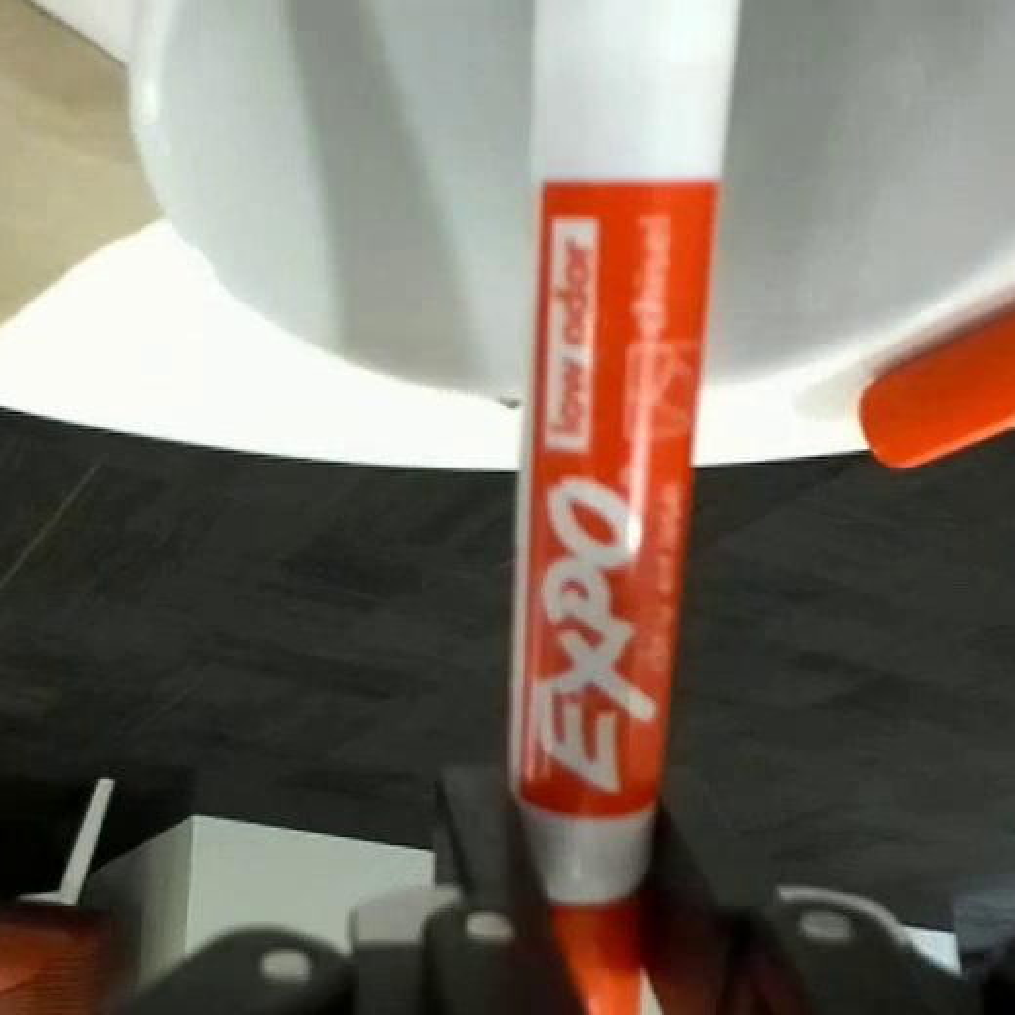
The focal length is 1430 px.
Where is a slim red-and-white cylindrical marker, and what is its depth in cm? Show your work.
Position in the image: (613, 510)
Edge pixels: (525, 448), (690, 454)
Apparent size = sqrt((690 - 525)^2 + (454 - 448)^2) = 165 px
Physical size: about 1.5 cm
Distance from the camera = focal length * physical size / apparent size = 1430 * 1.5 / 165 = 13.0 cm
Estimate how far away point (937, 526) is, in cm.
200.3
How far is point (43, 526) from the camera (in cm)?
213.5
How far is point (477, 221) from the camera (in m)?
0.168
